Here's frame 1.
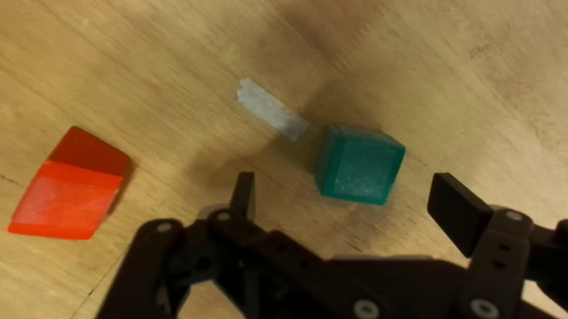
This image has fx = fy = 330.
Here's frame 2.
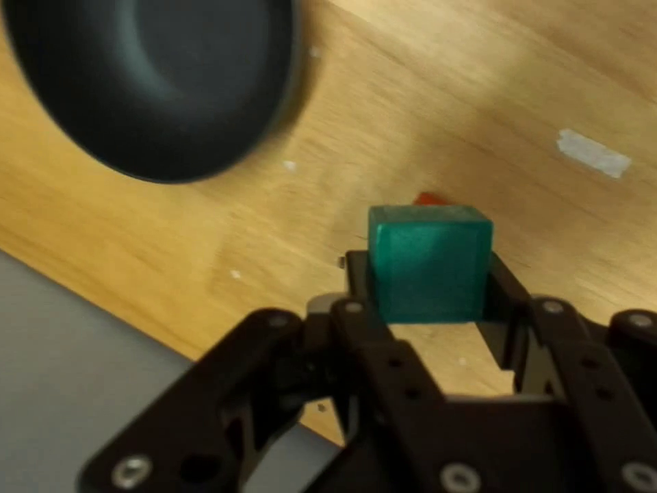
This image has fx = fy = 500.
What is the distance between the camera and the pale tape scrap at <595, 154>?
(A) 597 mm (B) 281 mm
(B)
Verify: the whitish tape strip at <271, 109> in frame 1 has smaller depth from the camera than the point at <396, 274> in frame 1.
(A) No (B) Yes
(A)
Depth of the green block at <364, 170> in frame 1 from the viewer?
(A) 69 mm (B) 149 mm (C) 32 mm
(B)
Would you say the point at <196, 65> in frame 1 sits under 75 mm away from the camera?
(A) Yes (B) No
(B)
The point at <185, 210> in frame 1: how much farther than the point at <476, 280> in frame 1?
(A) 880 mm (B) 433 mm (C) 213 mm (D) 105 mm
(D)
